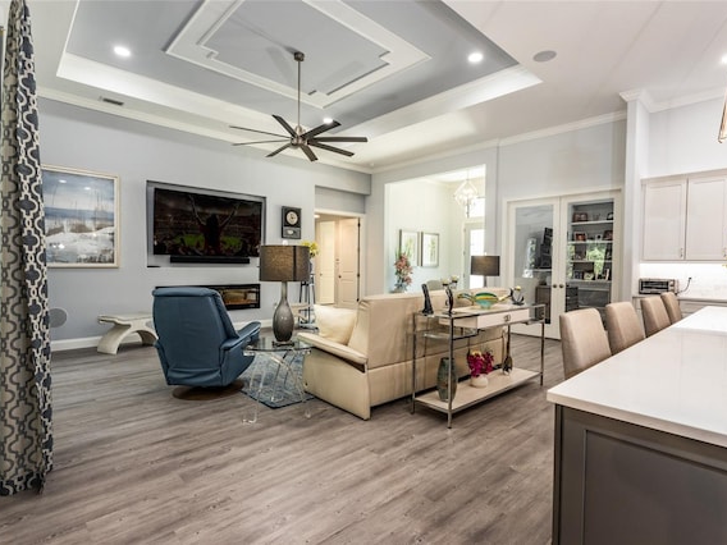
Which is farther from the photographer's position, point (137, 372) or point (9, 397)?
point (137, 372)

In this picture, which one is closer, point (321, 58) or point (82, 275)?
point (321, 58)

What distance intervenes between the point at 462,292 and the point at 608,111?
3.67 metres

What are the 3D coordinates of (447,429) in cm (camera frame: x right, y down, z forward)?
(60, 112, 274)

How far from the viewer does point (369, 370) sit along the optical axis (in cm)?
289

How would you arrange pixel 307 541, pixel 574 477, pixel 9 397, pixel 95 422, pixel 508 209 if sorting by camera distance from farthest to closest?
1. pixel 508 209
2. pixel 95 422
3. pixel 9 397
4. pixel 307 541
5. pixel 574 477

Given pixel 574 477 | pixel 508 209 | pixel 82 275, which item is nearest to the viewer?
pixel 574 477

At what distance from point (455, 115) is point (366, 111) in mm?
1393

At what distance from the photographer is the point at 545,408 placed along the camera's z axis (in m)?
3.11

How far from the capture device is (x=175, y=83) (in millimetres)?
5141

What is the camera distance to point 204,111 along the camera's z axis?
5.55 m

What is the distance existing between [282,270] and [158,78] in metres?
3.74

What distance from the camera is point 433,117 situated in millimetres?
5456

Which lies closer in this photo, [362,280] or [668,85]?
[668,85]

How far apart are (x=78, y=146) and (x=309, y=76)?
123 inches

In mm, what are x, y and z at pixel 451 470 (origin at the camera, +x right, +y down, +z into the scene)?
(505, 1136, 2196)

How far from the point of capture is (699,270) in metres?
4.61

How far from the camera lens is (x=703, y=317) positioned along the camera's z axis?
8.29 feet

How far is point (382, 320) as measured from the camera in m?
2.91

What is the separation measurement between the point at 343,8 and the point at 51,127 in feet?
13.2

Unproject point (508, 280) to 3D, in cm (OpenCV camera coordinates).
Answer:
(241, 14, 631)

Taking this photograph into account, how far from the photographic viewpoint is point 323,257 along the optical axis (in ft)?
32.0

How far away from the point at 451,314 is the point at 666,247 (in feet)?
11.6
